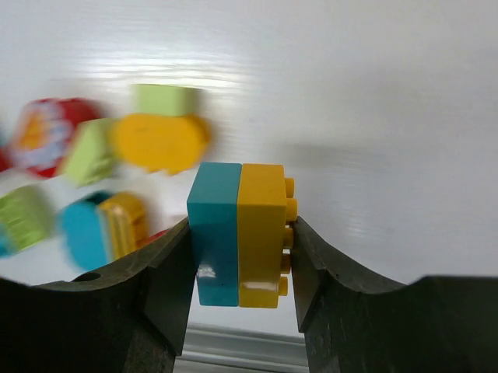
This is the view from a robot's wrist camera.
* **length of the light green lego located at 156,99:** 42 millimeters
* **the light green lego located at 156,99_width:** 20 millimeters
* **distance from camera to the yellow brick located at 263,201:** 116 millimeters
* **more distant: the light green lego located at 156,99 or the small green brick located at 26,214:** the small green brick
